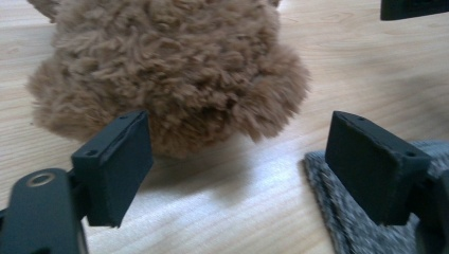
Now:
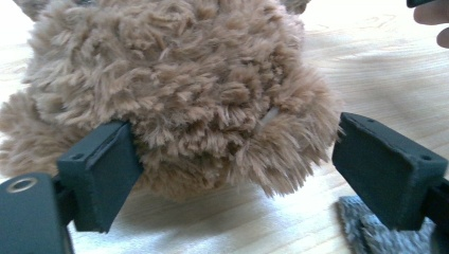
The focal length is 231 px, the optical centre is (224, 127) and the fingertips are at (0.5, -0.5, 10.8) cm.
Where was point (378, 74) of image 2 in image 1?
[339, 61]
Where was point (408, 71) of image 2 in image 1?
[362, 59]
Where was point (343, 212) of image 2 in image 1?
[308, 164]
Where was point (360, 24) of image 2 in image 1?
[324, 20]
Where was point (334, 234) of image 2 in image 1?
[301, 183]
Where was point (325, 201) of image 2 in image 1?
[294, 159]
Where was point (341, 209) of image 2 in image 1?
[306, 162]
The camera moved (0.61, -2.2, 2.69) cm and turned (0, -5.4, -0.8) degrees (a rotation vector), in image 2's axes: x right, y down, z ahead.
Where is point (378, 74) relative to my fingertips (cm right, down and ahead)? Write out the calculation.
Same point in image 1: (339, 61)
Lens distortion: small
Without the rotation = (339, 61) rotated by (0, 5.4, 0.8) degrees = (369, 59)
Parallax in y = 59 - 74 = -15 px
Pixels from centre = 59 - 127 = -68 px
Depth = (focal length * move down - pixels from centre * move ahead) / parallax = (231 * (-2.2) - (-68) * 2.69) / (-15) = (-508.2 - (-182.92)) / (-15) = -325.28 / (-15) = 21.7 cm
Right of the camera = (x - centre x) * depth / focal length = (378 - 224) * 21.7 / 231 = 14.5 cm
Down from the camera = (y - centre y) * depth / focal length = (74 - 127) * 21.7 / 231 = -5.0 cm
From the fingertips = (right, down, depth) - fingertips = (14.5, -5.0, 21.7) - (0.5, -0.5, 10.8) = (14.0, -4.5, 10.9) cm
Would closing now pinch that exact spot? no
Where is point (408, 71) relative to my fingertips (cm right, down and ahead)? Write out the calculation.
Same point in image 1: (362, 59)
Lens distortion: small
Without the rotation = (362, 59) rotated by (0, 5.4, 0.8) degrees = (394, 57)
Parallax in x = 394 - 408 = -14 px
Pixels from centre = 394 - 224 = 170 px
Depth = (focal length * move right - pixels from centre * move ahead) / parallax = (231 * 0.61 - 170 * 2.69) / (-14) = (140.91 - 457.3) / (-14) = -316.39 / (-14) = 22.6 cm
Right of the camera ~ 18.2 cm
Down from the camera ~ -5.5 cm
From the fingertips = (right, down, depth) - fingertips = (18.2, -5.5, 22.6) - (0.5, -0.5, 10.8) = (17.7, -5.0, 11.8) cm
Would closing now pinch that exact spot? no
